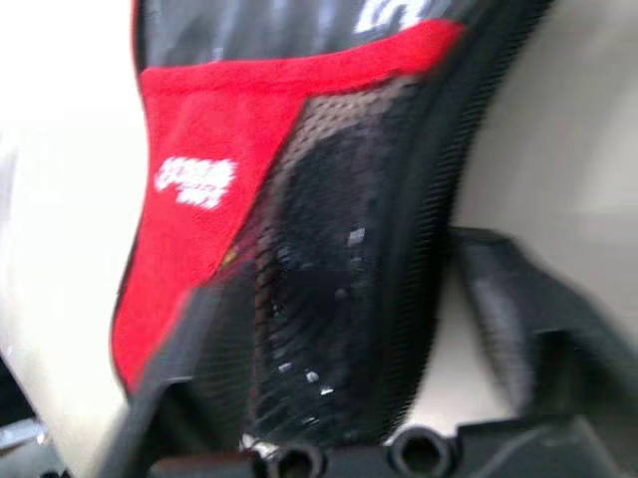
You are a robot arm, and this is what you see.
How far is pixel (356, 51) from where the picture was taken? (in inches) Tell me briefly.
=> It's 3.8 in away.
Distance of pixel (214, 196) from the lens? (in inches) Tell me briefly.
=> The camera is 5.0 in from pixel (214, 196).
Depth estimate for pixel (247, 339), please. (in inches) Tell me briefly.
=> The depth is 3.4 in.
Tell me the distance between the camera and pixel (557, 204). (in inches) Tell me briefly.
=> Estimated at 3.3 in.
Of pixel (159, 144) and pixel (449, 193), which sits deeper in the scene? Tell me briefly.
=> I think pixel (159, 144).
